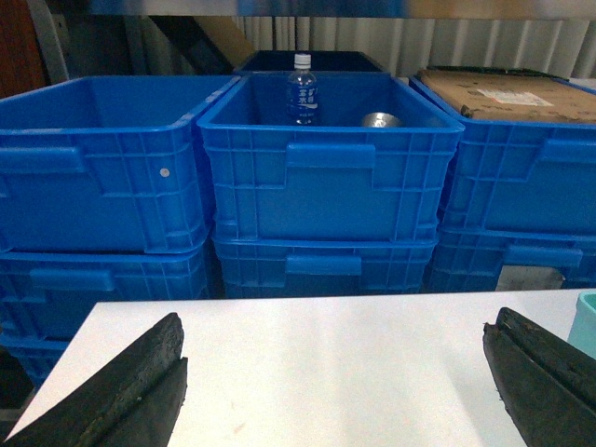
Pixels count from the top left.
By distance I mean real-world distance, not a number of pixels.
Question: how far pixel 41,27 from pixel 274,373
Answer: About 80.3 cm, straight-line.

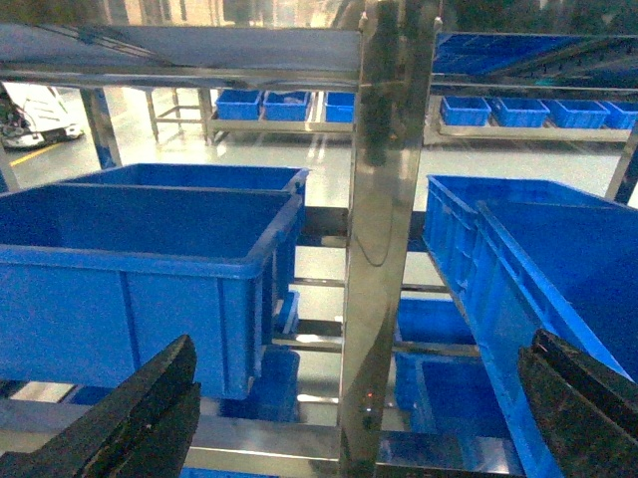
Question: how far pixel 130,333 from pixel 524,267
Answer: About 41.3 cm, straight-line.

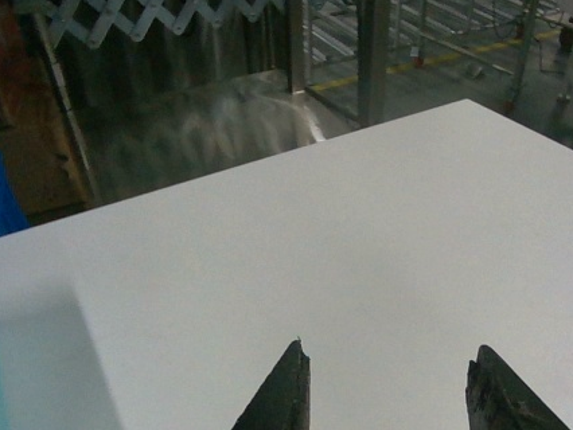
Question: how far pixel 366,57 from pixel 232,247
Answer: About 72.4 cm, straight-line.

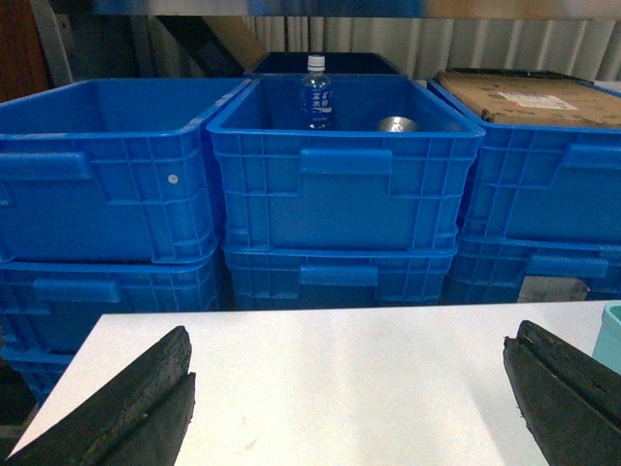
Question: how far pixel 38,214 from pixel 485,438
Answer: About 51.6 cm, straight-line.

